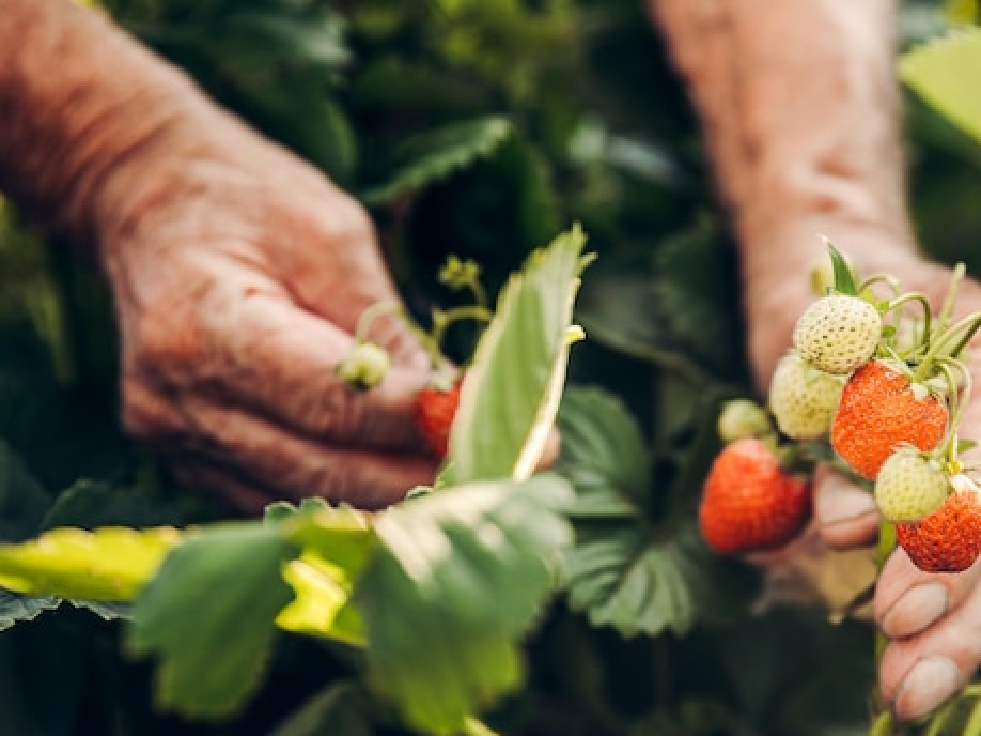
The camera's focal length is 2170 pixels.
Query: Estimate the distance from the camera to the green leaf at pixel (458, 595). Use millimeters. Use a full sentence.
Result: Relative to the camera, the green leaf at pixel (458, 595) sits at a depth of 400mm.
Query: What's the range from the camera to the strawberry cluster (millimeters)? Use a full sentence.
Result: The z-distance from the camera to the strawberry cluster is 500mm.
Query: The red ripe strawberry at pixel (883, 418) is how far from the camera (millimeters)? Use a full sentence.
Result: The camera is separated from the red ripe strawberry at pixel (883, 418) by 493mm.
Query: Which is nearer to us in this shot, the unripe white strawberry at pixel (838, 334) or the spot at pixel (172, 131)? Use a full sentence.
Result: Weighing the unripe white strawberry at pixel (838, 334) against the spot at pixel (172, 131) for camera distance, the nearer is the unripe white strawberry at pixel (838, 334).
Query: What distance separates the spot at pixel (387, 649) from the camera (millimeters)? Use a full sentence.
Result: From the viewpoint of this photo, the spot at pixel (387, 649) is 401mm away.
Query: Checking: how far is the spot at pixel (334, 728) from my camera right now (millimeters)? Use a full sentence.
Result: The estimated depth of the spot at pixel (334, 728) from the camera is 657mm.
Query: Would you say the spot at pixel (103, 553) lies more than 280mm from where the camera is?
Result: Yep.
